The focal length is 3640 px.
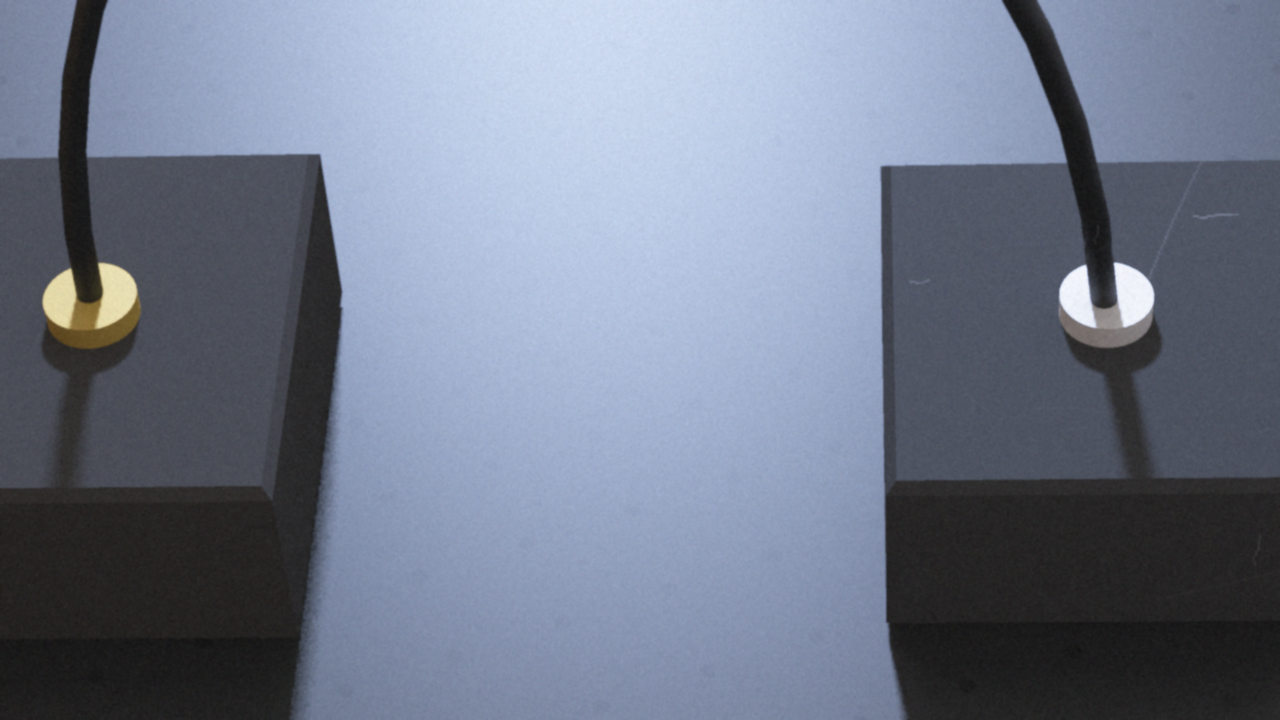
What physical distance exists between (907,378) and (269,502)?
11.9 centimetres

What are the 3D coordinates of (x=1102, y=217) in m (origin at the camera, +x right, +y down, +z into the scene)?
(0.083, -0.025, 0.649)

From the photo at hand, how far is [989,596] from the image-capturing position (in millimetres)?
673

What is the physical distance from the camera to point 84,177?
666 millimetres

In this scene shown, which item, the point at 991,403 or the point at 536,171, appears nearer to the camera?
the point at 991,403

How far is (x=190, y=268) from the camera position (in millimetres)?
696

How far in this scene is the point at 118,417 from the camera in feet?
2.20

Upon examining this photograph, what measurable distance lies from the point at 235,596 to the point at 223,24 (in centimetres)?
17.9

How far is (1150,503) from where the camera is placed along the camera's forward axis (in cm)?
65.2

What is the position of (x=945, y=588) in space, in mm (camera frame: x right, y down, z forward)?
(56, 42, 672)

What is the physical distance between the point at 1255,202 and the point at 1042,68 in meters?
0.10

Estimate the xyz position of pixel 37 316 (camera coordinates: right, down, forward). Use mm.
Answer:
(-114, -8, 689)

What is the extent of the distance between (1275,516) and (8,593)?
0.23 meters

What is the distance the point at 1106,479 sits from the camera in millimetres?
651

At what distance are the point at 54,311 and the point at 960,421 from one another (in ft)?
0.56

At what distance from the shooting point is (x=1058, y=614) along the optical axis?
0.68 metres

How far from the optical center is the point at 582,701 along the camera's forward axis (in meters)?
0.67

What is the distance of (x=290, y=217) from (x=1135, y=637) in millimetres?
180

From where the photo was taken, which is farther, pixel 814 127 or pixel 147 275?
pixel 814 127

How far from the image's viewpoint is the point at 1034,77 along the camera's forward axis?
30.85 inches

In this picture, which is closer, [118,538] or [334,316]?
[118,538]
